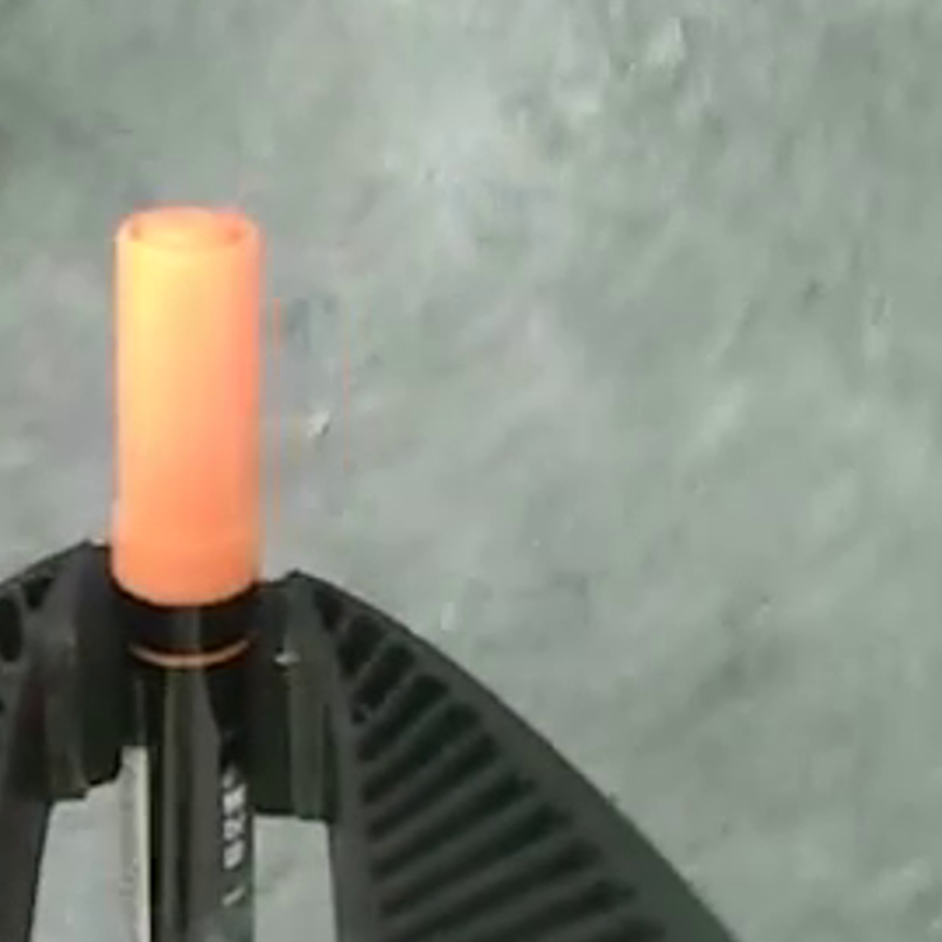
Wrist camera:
the orange-capped pen length - 32 millimeters
the orange-capped pen span across - 12 millimeters
